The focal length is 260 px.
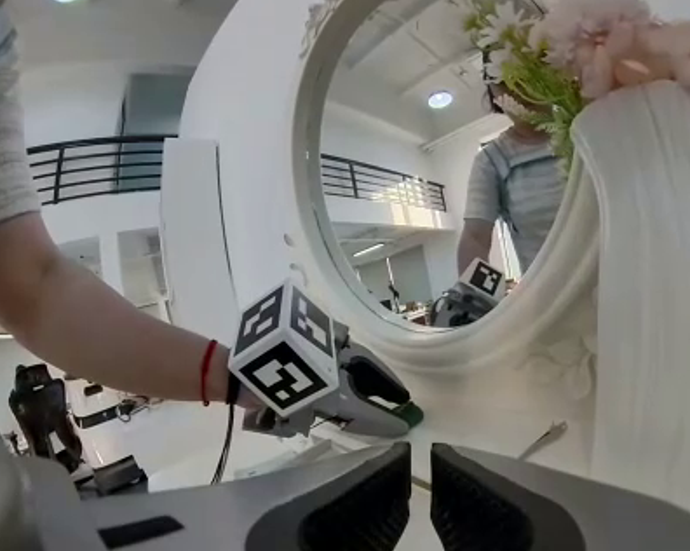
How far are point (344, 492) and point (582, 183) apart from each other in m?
0.247

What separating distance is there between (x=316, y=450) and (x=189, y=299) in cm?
103.3

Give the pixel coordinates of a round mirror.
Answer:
(417,163)

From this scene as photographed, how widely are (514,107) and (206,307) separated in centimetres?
125.1

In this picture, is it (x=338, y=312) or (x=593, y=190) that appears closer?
(x=593, y=190)

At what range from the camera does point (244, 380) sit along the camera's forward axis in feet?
0.672

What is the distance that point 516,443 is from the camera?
17.3cm

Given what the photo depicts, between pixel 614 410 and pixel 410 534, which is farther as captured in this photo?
pixel 410 534

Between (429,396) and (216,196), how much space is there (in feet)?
4.234

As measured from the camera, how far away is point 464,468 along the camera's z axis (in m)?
0.064

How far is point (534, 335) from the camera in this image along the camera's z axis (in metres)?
0.194

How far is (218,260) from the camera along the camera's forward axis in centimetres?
120.4

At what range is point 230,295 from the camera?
1204mm

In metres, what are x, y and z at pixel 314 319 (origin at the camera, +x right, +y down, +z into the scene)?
(-0.027, 0.038, 0.232)

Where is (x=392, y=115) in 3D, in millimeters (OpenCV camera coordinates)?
(553, -2214, 3409)

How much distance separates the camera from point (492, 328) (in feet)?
0.748

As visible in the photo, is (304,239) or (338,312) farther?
(304,239)

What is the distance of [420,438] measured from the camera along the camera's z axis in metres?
0.243
